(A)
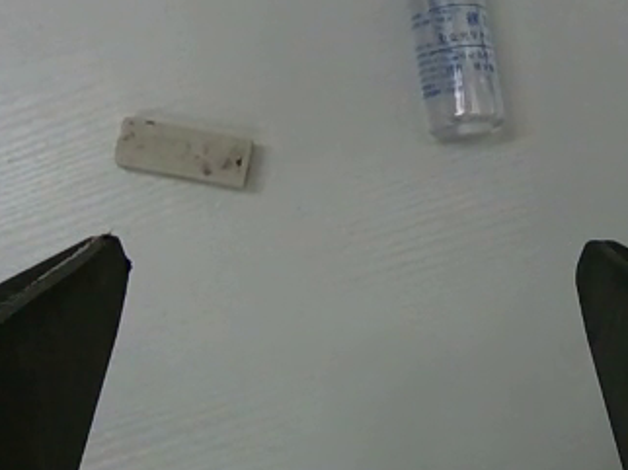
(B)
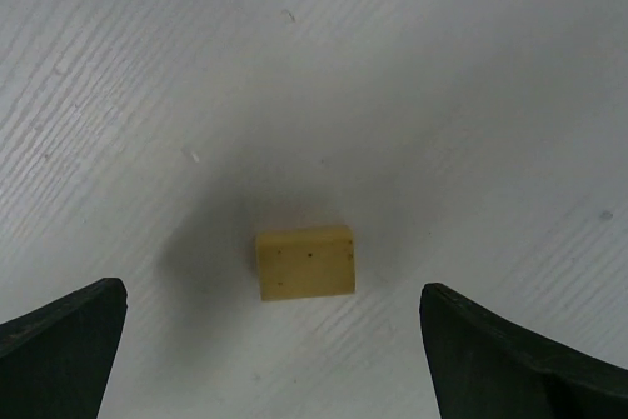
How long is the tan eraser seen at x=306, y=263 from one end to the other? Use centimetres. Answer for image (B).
3.2cm
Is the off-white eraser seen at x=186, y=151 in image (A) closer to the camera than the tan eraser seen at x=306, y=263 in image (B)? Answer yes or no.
no
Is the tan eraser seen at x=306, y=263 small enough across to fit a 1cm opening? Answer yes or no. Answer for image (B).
no
